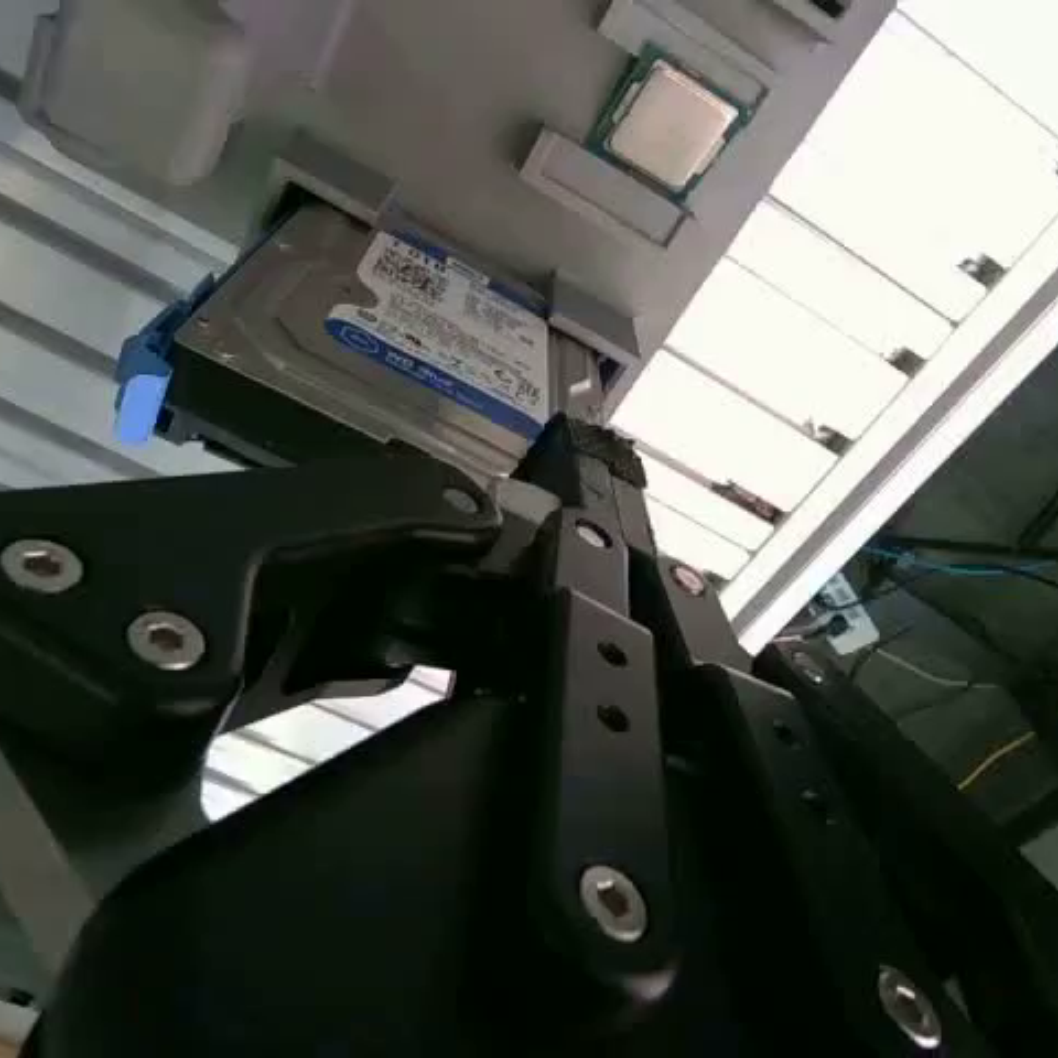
How far away does the processor chip seen at (666, 126) sit from the point where this was shot, in m?
Around 0.270 metres.

Measure the width of the processor chip seen at (666, 126) from the image. (in m)
Around 0.035 metres.

